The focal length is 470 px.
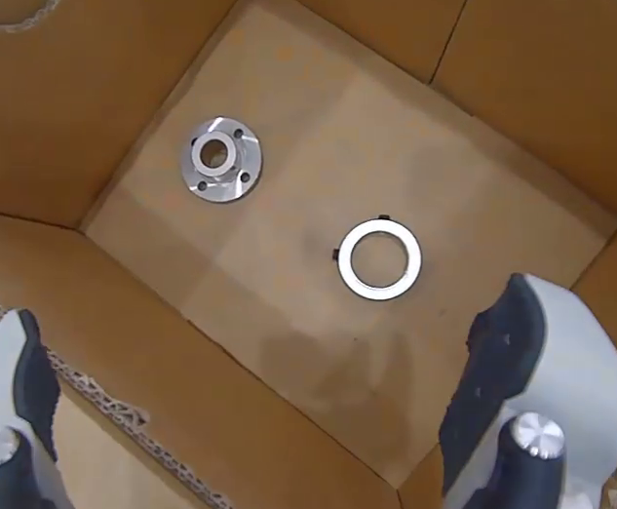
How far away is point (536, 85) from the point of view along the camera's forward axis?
24.1cm

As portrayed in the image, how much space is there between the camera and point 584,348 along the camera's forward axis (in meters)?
0.084

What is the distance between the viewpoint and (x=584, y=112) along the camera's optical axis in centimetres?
23.4

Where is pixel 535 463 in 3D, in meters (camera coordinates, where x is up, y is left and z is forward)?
(-0.032, -0.035, 0.071)

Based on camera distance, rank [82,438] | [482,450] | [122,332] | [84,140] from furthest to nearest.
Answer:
1. [84,140]
2. [122,332]
3. [82,438]
4. [482,450]

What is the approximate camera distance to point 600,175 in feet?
0.891

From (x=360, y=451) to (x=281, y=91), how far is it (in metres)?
0.247

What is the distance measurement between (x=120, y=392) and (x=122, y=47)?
0.192m

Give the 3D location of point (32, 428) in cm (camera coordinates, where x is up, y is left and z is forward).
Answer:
(-3.2, 5.1, 7.8)

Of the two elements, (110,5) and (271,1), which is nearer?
(110,5)

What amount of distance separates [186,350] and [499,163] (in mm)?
227

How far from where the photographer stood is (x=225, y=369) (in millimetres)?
282

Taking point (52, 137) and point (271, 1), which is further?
point (271, 1)

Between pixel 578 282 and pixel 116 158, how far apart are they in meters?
0.312

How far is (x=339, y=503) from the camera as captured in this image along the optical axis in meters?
0.219

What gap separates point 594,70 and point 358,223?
0.150 m

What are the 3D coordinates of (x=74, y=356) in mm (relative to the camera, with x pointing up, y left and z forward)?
(-40, 95, 175)

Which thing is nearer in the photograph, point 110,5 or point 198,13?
point 110,5

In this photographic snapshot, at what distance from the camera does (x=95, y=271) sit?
0.275 metres

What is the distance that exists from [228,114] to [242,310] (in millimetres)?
135

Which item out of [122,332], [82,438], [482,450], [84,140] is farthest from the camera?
[84,140]

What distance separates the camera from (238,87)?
0.322 m

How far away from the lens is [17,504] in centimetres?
6.4
